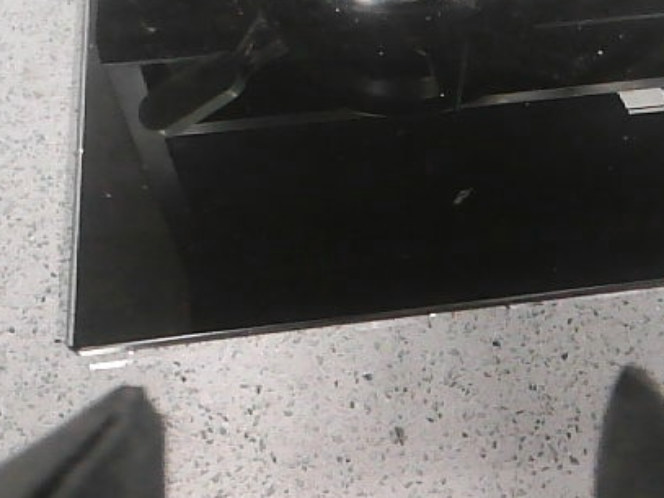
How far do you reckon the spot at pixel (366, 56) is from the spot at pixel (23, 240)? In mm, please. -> 157 millimetres
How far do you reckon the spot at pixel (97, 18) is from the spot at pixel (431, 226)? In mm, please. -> 180 millimetres
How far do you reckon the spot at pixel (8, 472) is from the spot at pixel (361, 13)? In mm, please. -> 310 millimetres
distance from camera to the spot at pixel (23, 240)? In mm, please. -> 313 millimetres
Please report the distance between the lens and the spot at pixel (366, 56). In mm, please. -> 350 millimetres
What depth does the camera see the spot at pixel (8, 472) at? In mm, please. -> 84 millimetres
